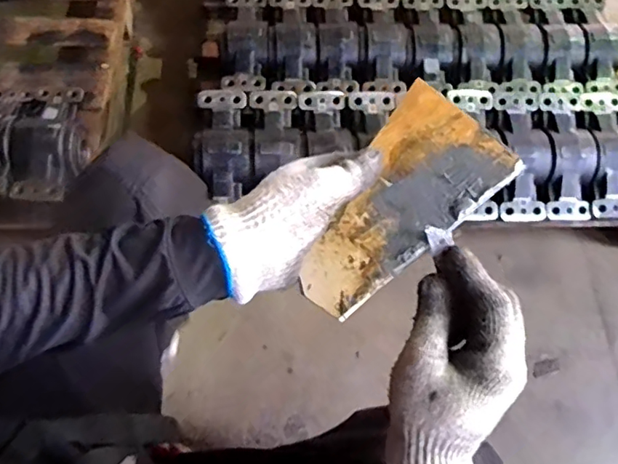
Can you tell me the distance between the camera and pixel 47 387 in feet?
1.797

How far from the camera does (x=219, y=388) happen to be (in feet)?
3.028

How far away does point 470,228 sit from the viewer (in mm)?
936

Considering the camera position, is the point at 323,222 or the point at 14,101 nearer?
the point at 323,222

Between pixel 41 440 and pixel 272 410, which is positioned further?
pixel 272 410

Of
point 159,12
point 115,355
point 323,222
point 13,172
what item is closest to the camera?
point 323,222

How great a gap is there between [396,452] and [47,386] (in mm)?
374

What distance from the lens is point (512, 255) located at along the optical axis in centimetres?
105.2

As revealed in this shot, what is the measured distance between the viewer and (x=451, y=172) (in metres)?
0.397

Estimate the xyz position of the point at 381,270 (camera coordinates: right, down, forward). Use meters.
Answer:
(0.052, 0.028, 0.386)

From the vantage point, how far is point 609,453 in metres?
0.859

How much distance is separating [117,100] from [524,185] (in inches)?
34.48

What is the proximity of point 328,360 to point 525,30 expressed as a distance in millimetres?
735

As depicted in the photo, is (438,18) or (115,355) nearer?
(115,355)

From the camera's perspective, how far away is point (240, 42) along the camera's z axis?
3.297 feet

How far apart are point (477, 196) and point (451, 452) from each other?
0.177 meters

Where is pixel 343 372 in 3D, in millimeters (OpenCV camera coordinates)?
(59, 239, 913)

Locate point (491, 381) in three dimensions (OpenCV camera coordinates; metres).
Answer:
(0.117, 0.096, 0.343)

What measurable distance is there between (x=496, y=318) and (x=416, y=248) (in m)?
0.073

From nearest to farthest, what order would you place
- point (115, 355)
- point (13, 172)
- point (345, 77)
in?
point (115, 355)
point (13, 172)
point (345, 77)

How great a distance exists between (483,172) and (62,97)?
0.821m

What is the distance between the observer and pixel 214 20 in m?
1.168

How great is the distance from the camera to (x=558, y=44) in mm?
1043
